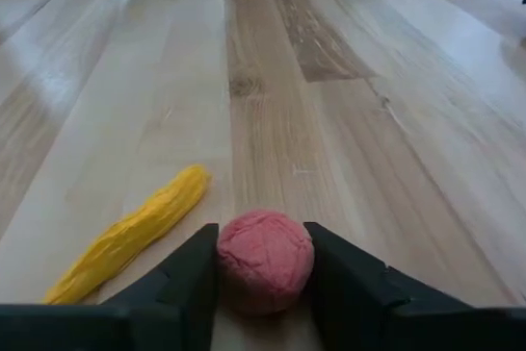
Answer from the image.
Putting the yellow pepper @ (129, 236) into the spot the small red strawberry @ (265, 260) currently occupies means moving it which way in the image, right or left?

Right

If I crop a thin strip at a time from the left side, which of the yellow pepper @ (129, 236) or the small red strawberry @ (265, 260) stays in the picture longer?

The small red strawberry

